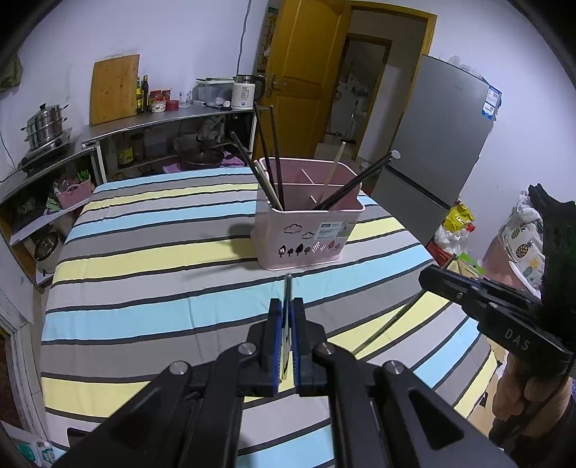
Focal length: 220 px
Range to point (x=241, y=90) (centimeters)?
108.6 cm

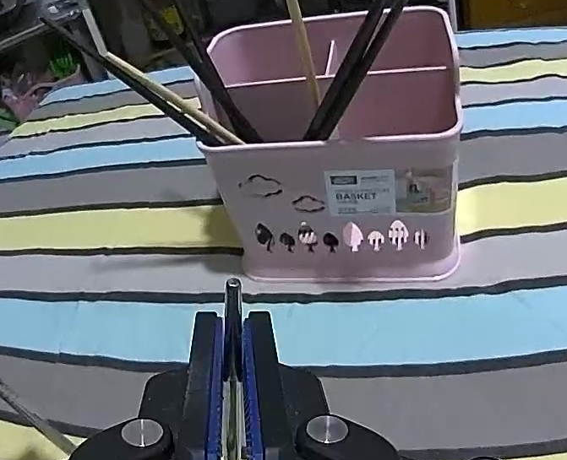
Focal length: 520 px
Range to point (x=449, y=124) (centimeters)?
27.0 cm

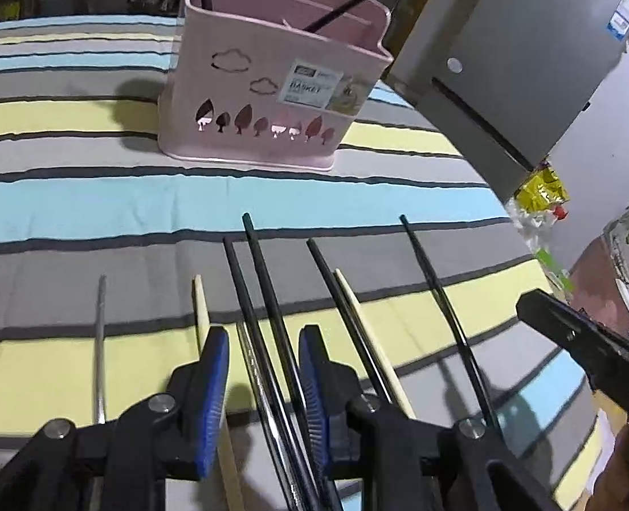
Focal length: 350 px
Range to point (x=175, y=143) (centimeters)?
22.0 cm

